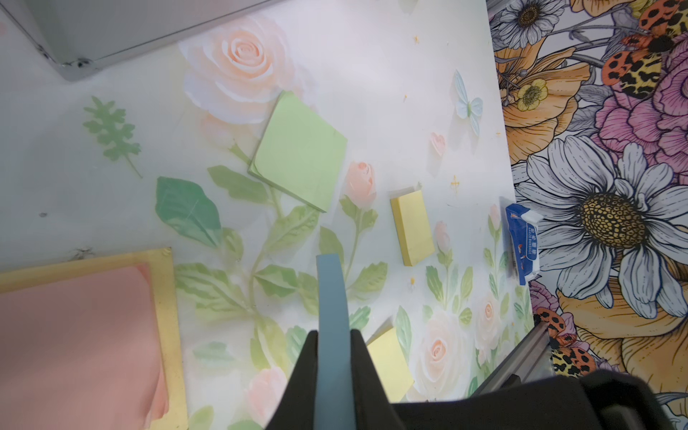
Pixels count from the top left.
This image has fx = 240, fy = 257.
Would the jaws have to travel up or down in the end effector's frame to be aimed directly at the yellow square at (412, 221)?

Down

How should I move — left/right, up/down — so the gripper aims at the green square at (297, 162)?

Left by 3.5 centimeters, up by 2.5 centimeters

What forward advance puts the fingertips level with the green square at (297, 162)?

14.8 centimeters

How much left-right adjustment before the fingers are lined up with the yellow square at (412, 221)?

Right by 9.1 centimeters

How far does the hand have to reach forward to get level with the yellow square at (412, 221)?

19.1 centimeters

